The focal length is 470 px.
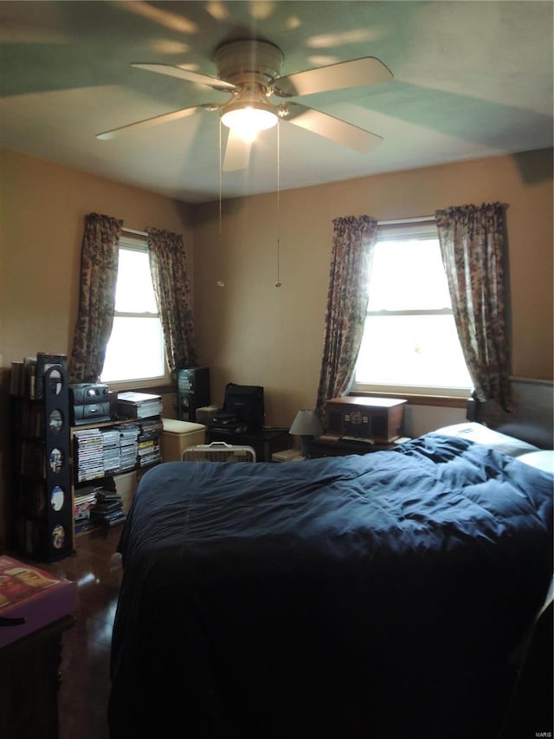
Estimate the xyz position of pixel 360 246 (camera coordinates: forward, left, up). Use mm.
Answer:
(3691, -654, 962)

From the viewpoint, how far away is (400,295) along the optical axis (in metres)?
3.77

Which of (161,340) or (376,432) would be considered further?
(161,340)

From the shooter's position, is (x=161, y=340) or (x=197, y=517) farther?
(x=161, y=340)

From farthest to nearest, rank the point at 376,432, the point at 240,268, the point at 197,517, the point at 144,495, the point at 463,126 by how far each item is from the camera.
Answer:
the point at 240,268 → the point at 376,432 → the point at 463,126 → the point at 144,495 → the point at 197,517

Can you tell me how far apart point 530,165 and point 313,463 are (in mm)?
2460

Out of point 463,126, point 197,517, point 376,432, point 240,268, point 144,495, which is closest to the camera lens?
point 197,517

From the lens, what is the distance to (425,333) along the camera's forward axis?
145 inches

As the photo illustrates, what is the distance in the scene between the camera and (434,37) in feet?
6.21

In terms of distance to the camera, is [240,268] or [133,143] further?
[240,268]

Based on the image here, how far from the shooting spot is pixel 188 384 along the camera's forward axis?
4.30 metres

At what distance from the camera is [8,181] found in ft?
10.3

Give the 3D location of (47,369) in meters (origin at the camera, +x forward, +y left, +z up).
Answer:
(2.95, 1.44, 0.00)

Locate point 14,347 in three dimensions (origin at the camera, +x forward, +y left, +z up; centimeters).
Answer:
(326, 182, 15)

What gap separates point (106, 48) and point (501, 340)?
2.82 meters

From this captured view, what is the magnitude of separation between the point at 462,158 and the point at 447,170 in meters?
0.13

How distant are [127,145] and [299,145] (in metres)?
1.12

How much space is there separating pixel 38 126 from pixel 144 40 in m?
1.20

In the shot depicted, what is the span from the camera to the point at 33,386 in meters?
2.95

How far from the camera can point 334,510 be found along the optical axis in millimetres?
1933

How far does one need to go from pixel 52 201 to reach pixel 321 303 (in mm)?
2185

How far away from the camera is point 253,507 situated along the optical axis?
6.51 ft

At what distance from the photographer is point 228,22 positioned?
183cm
